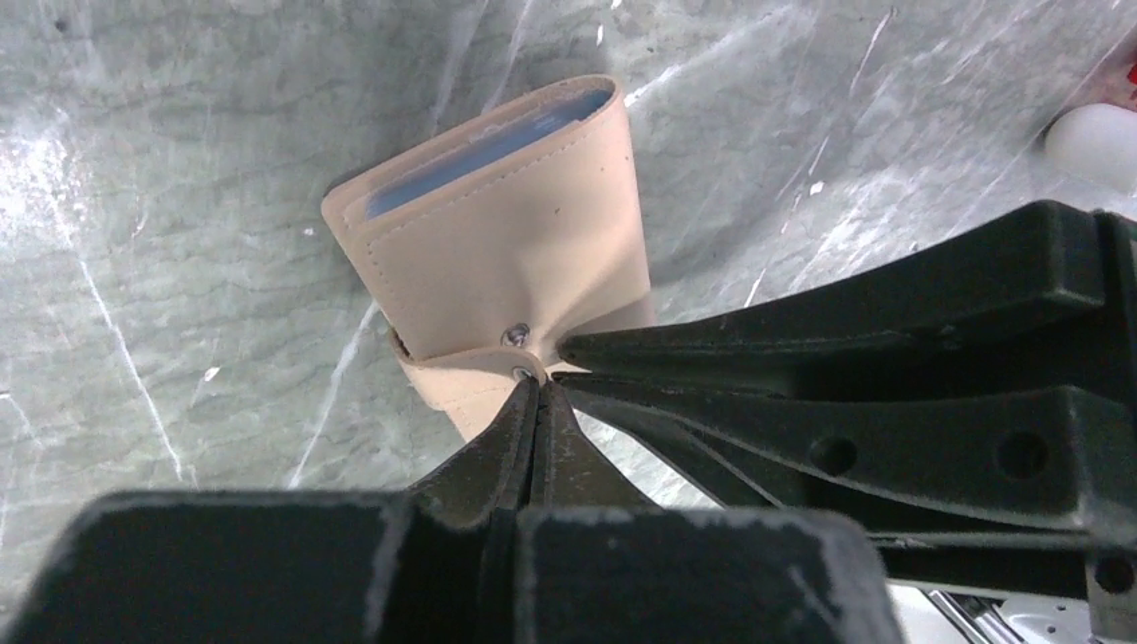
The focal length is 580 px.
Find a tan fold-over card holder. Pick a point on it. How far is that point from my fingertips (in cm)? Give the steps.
Where the fingertips would meet: pixel (543, 393), depth ~ 14.9 cm
Tan fold-over card holder: pixel (499, 258), depth ~ 14.2 cm
Ahead = object depth - fingertip depth = 14.2 - 14.9 = -0.7 cm
Right of the fingertips ~ -1.0 cm
Down from the fingertips ~ -3.4 cm
Total distance = sqrt(ahead**2 + right**2 + down**2) = sqrt((-0.7)**2 + (-1.0)**2 + (-3.4)**2) = 3.6 cm
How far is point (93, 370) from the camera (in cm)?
13.0
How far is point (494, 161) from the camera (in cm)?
13.0
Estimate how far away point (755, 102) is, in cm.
18.5
